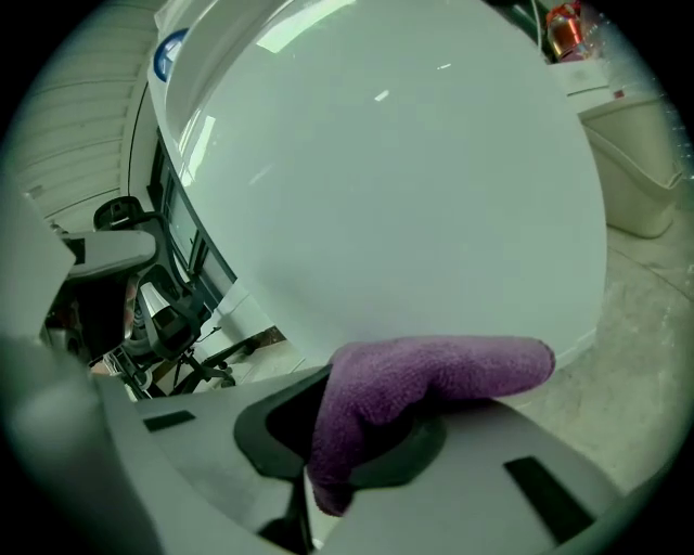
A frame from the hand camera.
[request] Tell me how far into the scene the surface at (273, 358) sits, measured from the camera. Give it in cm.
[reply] 73.1
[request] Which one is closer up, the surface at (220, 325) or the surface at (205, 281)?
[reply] surface at (220, 325)
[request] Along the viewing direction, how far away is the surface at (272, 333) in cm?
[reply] 80.6
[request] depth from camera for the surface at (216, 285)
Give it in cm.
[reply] 158.0
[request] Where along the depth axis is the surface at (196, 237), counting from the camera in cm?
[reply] 114.6
